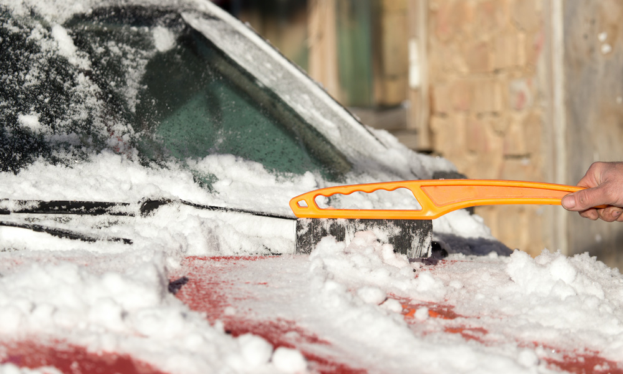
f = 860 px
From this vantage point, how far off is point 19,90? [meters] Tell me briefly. The camera is separated from point 19,90 by 1.34 m.
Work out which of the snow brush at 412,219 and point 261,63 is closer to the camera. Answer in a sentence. Of the snow brush at 412,219 and point 261,63, the one in front from the camera's view is the snow brush at 412,219.
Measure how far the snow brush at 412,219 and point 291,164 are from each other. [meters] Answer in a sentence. The Euclidean distance from the snow brush at 412,219 to point 291,164 measures 0.27 m.
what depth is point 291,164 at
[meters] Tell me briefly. The camera's distance to point 291,164 comes out to 1.46 m.
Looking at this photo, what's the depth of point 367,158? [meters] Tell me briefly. Along the camera's viewing axis, point 367,158 is 1.56 m out.
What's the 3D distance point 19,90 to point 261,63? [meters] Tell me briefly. The Euclidean distance from point 19,90 to point 261,63 measures 0.49 m.
